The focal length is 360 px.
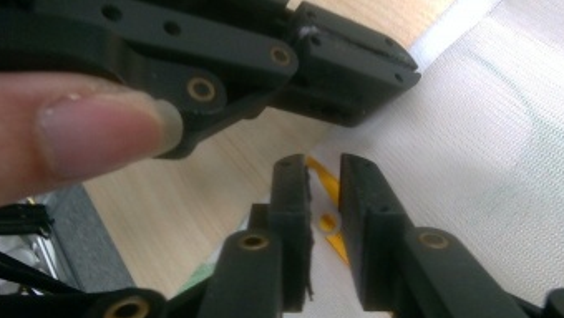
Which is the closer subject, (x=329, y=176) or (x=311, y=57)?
(x=311, y=57)

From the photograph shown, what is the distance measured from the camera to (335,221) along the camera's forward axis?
0.395ft

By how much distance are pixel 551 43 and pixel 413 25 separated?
0.130 ft

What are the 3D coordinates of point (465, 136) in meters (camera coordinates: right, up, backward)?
(0.055, 0.007, -0.106)

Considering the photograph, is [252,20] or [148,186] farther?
[148,186]

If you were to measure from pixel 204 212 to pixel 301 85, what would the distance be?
8.3 centimetres

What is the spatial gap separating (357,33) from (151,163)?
0.113 metres

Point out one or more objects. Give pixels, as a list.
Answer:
- mesh (536, 151)

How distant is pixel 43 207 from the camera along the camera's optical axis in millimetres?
1194

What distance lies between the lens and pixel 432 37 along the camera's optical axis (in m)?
0.115

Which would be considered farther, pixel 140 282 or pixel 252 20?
pixel 140 282

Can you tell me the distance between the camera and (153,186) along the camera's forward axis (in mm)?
161

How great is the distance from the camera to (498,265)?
9.8 cm

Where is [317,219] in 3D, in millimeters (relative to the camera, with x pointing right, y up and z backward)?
(12, -21, -123)

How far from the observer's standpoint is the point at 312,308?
0.124 meters

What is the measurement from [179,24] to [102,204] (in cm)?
13.9

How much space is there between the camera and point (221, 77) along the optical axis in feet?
0.221

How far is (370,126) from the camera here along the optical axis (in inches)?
4.74
